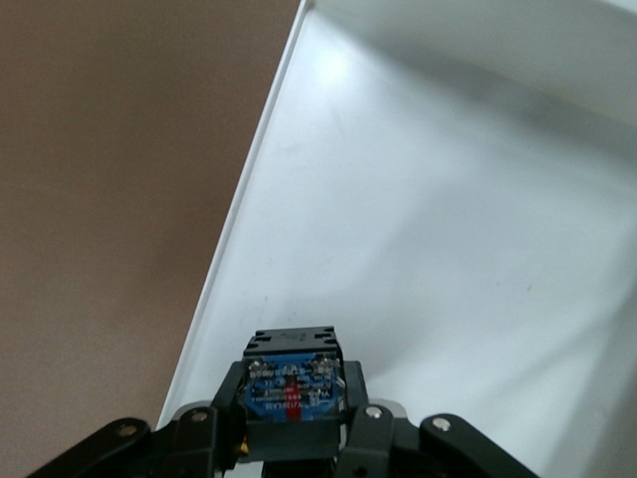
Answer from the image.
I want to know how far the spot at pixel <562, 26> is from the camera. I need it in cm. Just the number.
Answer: 19.2
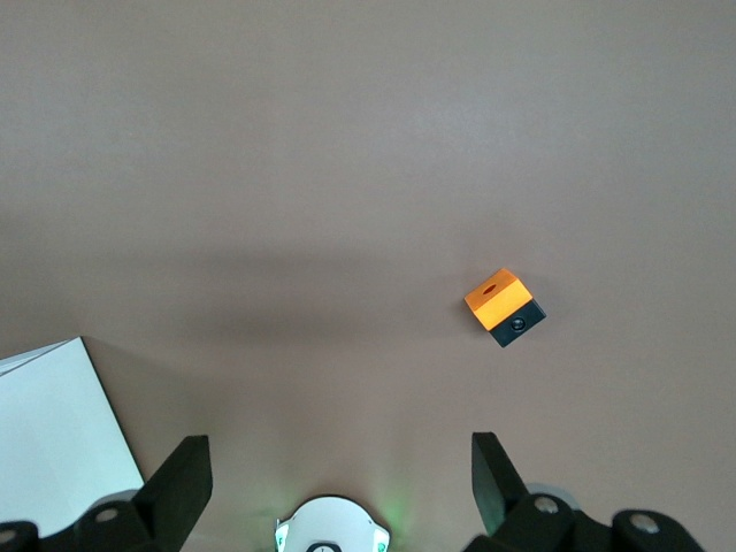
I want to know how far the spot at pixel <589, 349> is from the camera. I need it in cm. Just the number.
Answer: 65.4
